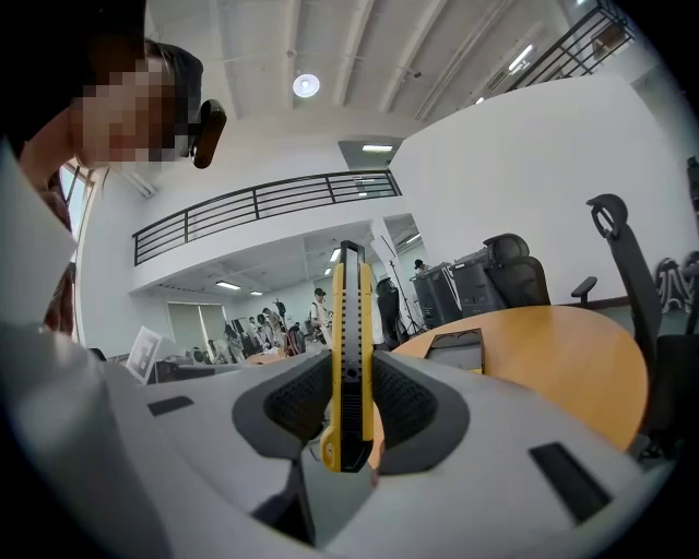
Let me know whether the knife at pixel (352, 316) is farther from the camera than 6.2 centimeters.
yes
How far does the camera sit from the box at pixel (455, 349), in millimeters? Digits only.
531
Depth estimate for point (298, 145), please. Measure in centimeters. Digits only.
336.0
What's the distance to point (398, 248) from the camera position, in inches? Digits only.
242.3
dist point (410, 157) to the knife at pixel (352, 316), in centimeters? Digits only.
388.3
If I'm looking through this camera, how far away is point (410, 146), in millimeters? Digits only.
2745
